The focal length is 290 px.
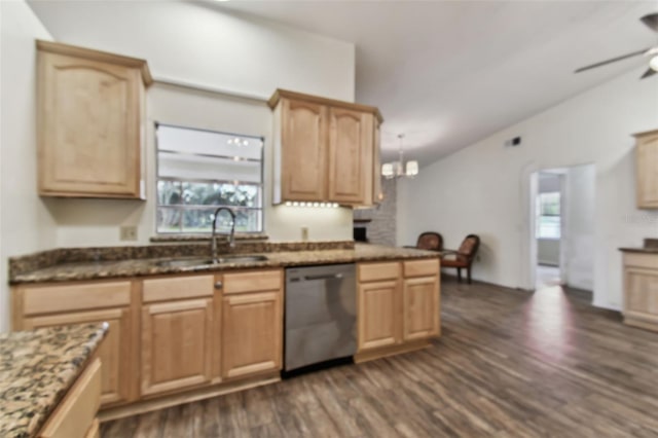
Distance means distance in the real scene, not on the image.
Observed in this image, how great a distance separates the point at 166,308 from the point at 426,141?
17.9 ft

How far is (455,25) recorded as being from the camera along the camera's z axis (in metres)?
2.82

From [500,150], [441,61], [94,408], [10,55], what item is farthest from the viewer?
[500,150]

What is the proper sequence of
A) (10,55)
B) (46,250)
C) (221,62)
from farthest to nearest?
1. (221,62)
2. (46,250)
3. (10,55)

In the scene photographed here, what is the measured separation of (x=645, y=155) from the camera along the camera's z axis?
356cm

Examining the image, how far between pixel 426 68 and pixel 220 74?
7.82 ft

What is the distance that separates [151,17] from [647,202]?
5727mm

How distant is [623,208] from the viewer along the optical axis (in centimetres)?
397

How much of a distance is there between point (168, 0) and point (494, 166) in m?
5.70

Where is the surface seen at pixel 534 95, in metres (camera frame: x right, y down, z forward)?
(3.12, -1.89, 4.39)

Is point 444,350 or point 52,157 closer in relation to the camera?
point 52,157

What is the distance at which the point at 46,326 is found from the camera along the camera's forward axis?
164 cm

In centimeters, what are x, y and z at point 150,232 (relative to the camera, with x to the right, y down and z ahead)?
(-146, 11, 237)

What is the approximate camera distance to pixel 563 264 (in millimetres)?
5742

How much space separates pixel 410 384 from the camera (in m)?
2.23

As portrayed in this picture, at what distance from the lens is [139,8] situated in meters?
2.38

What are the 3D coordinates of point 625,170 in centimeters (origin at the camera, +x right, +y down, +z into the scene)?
(406, -67, 395)

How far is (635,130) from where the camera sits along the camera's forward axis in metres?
3.86

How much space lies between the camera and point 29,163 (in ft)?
5.80

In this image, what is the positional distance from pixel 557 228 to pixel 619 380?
6.82m

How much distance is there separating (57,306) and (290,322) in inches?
55.8

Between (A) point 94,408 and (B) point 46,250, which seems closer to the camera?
(A) point 94,408

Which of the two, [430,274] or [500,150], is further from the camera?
[500,150]
